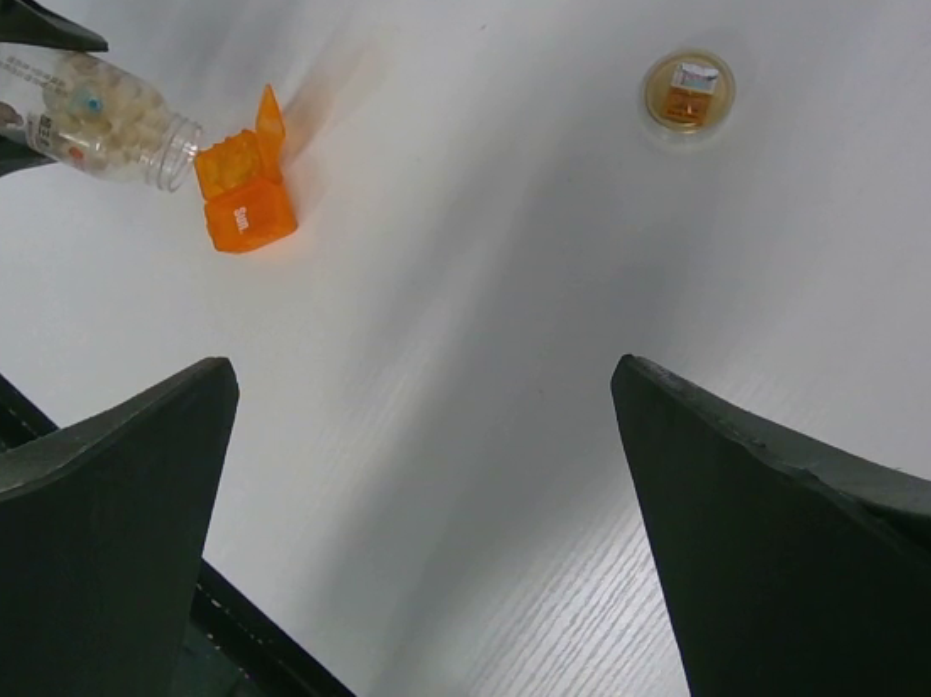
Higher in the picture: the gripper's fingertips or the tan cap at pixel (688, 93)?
the tan cap at pixel (688, 93)
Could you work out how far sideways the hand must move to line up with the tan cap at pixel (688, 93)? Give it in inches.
right by 4.5
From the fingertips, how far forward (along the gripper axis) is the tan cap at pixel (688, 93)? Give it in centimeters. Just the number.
16.9
